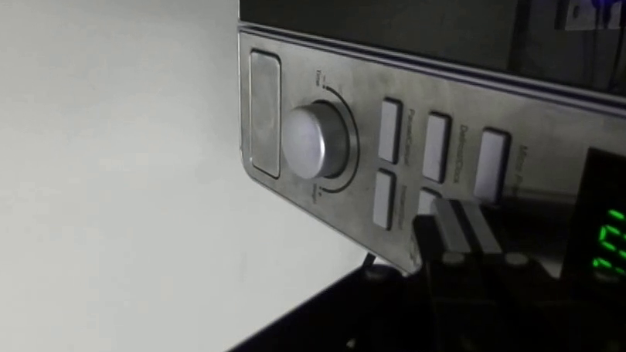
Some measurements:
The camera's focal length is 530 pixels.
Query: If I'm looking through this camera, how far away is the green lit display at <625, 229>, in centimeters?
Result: 12.8 centimeters
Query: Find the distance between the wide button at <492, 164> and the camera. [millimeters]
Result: 156 millimeters
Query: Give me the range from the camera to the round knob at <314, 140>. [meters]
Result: 0.209 meters
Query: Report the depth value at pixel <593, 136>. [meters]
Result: 0.130 meters
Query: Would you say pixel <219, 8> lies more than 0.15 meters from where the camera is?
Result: yes
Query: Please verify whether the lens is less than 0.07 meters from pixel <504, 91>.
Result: no
